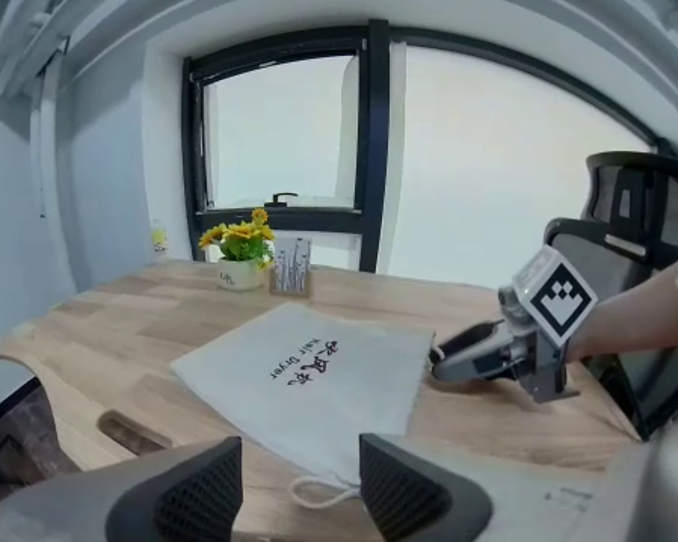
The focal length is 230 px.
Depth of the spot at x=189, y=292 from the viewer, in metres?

0.508 m

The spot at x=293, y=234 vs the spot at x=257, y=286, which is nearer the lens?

the spot at x=257, y=286

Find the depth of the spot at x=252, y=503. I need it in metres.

0.107 m

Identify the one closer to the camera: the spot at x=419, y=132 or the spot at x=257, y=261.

the spot at x=257, y=261

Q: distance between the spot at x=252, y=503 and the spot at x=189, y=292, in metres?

0.532 m

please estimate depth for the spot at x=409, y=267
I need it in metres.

1.100 m

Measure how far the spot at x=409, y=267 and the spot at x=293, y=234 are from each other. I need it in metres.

0.572 m

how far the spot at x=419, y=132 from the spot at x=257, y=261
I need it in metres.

0.887 m

